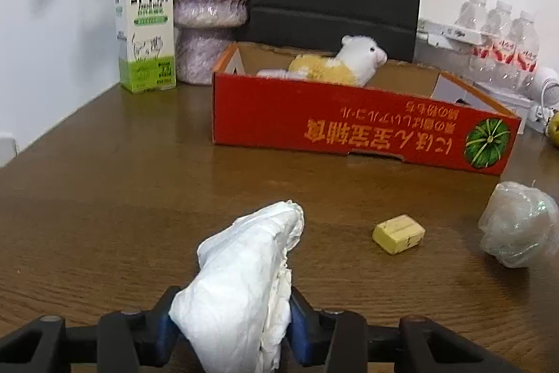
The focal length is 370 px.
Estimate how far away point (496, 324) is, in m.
0.167
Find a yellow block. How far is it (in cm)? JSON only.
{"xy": [399, 233], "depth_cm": 22.3}
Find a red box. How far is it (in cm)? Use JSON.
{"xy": [360, 127], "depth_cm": 33.0}
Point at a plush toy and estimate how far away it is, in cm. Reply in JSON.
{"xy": [340, 65], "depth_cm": 44.3}
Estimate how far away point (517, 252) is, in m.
0.188
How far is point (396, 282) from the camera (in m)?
0.201
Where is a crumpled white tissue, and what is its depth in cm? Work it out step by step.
Location: (246, 290)
Endpoints: (191, 281), (290, 308)
Apparent span = sqrt((290 - 191)^2 + (308 - 281)^2) = 103 px
True span: about 3.6 cm
Depth = focal length * true span / apparent span = 370 * 3.6 / 103 = 12.9 cm
